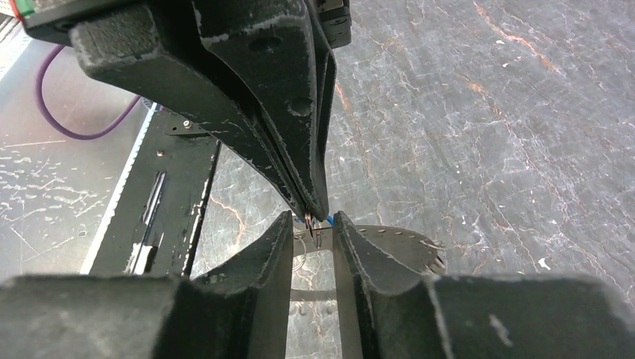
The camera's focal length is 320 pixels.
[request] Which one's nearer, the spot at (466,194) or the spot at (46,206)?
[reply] the spot at (466,194)
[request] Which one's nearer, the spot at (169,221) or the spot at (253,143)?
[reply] the spot at (253,143)
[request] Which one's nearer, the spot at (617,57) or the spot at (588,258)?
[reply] the spot at (588,258)
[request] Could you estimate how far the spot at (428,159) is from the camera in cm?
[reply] 37.2 cm
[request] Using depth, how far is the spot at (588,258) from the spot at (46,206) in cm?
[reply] 61.5 cm
